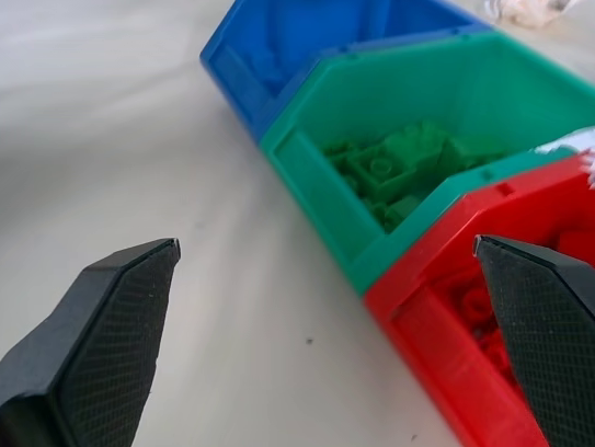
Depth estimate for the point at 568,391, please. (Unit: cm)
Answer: About 6.8 centimetres from the camera.
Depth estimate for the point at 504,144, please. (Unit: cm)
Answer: About 30.0 centimetres from the camera.
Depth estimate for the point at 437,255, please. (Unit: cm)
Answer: About 16.9 centimetres from the camera.
